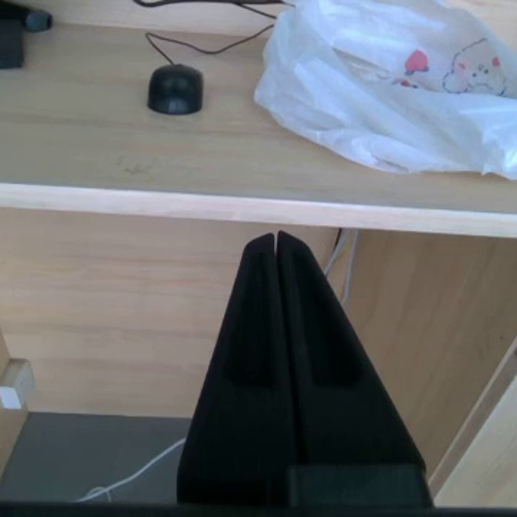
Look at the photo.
The mouse: which way does the bag located at (417, 95) have to move to get there, right or left?
Answer:
left
Is the mouse narrow enough to grasp if the fingers open to 10 centimetres? (Y/N)
Answer:
Y
